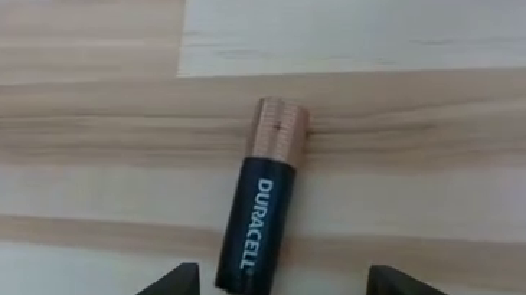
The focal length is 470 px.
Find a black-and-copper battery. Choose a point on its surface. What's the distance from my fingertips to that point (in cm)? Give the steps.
Where the fingertips would meet: pixel (284, 282), depth ≈ 11.0 cm
Black-and-copper battery: pixel (247, 265), depth ≈ 10.6 cm
Forward = object depth - fingertip depth = 10.6 - 11.0 = -0.4 cm
Right of the fingertips ≈ -0.9 cm
Down from the fingertips ≈ -0.4 cm
Straight-line distance = √(forward² + right² + down²) = √((-0.4)² + (-0.9)² + (-0.4)²) = 1.1 cm
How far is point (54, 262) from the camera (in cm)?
13.3
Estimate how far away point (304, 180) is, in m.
0.119
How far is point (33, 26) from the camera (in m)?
0.154
